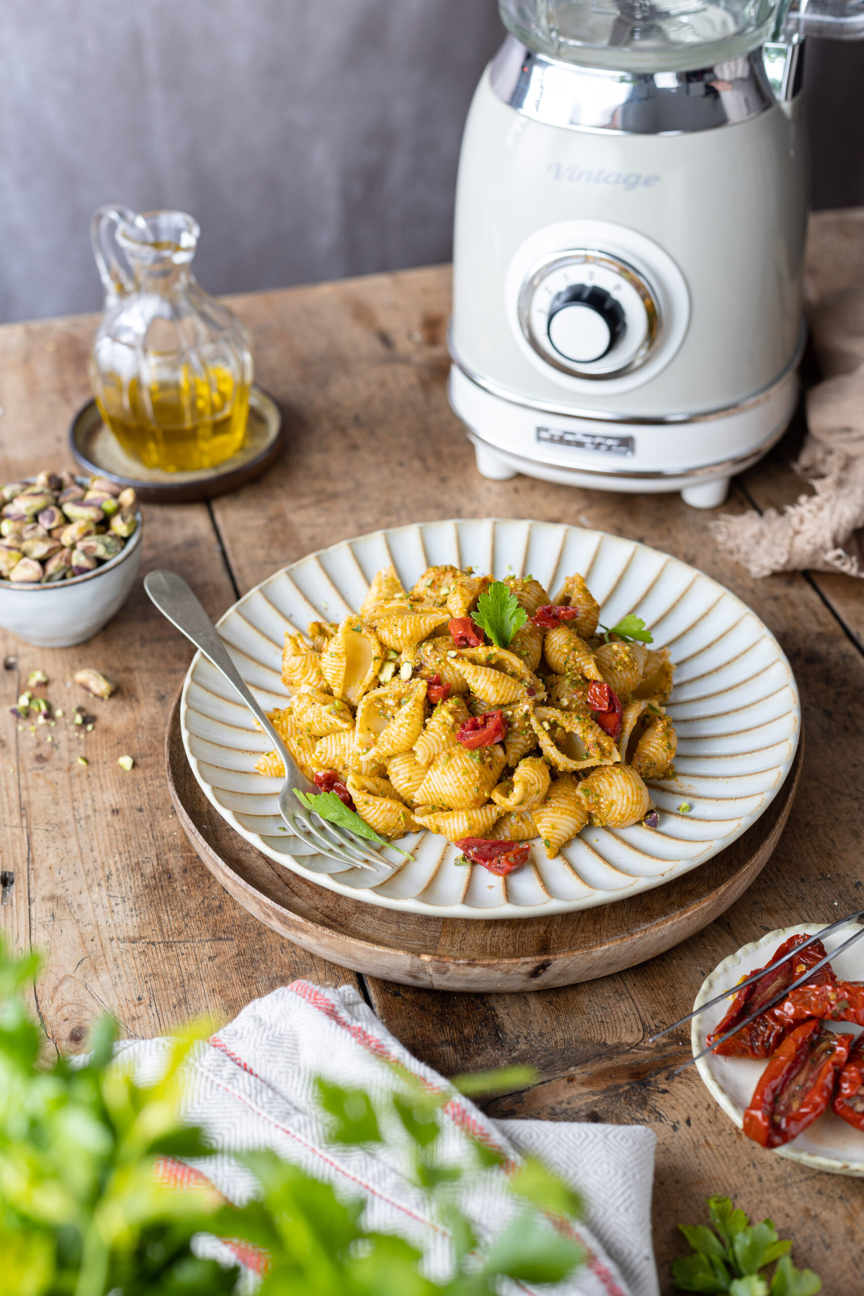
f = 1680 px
Query: depth check: the metal brand badge vs the sun-dried tomato at (766, 991), which is farther
Result: metal brand badge
Query: Does the pasta shell at (353, 660) measure wider than 13 millimetres across?
Result: Yes.
Query: What's the end-to-end length of the metal brand badge? I need it in millimetres. Digits only.
Result: 50
Query: How wide is the sun-dried tomato at (766, 991), so I know how far to open the claw? I need it in millimetres. Digits only.
Result: 24
Query: camera to the silver fork distance pls
I need it in millimetres. Digits only.
Result: 687
Query: Report the depth value at the pasta shell at (353, 660). I need it in millimetres. Digits only.
Result: 718
